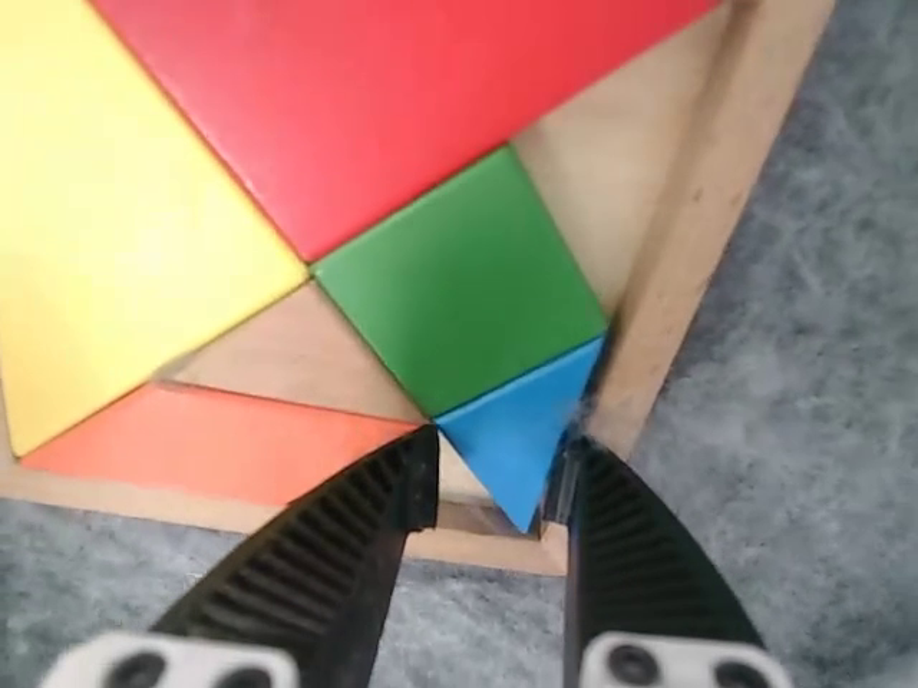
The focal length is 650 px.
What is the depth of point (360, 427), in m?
0.136
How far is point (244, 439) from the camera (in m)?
0.138
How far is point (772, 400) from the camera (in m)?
0.116
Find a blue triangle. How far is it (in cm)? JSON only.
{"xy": [505, 433], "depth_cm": 12.9}
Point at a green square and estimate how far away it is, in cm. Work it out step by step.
Position in the image: (466, 293)
Edge pixels: (371, 345), (559, 235)
Apparent span = √((559 - 371)² + (345 - 235)²) = 218 px
Actual span ≈ 4.0 cm
Distance = focal length · actual span / apparent span = 650 · 4.0 / 218 = 11.9 cm
